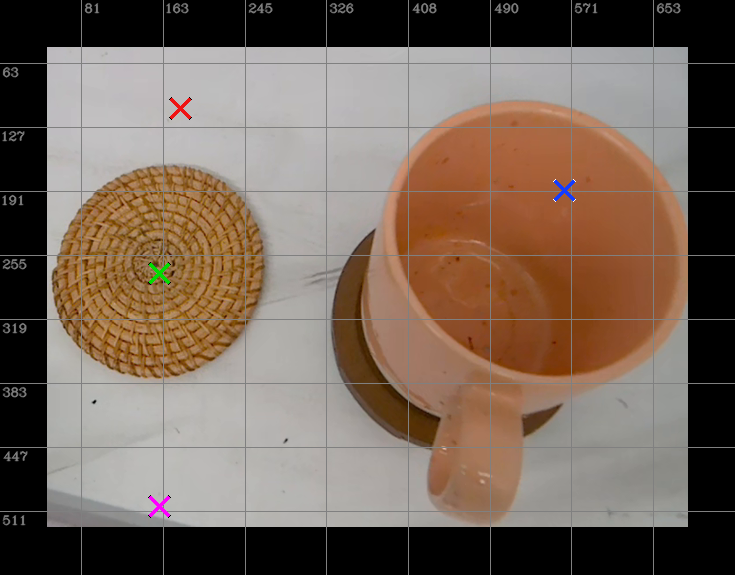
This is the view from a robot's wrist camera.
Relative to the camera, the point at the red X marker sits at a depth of 32.2 cm.
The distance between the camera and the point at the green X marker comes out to 28.4 cm.
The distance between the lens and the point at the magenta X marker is 25.1 cm.
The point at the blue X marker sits 23.8 cm from the camera.
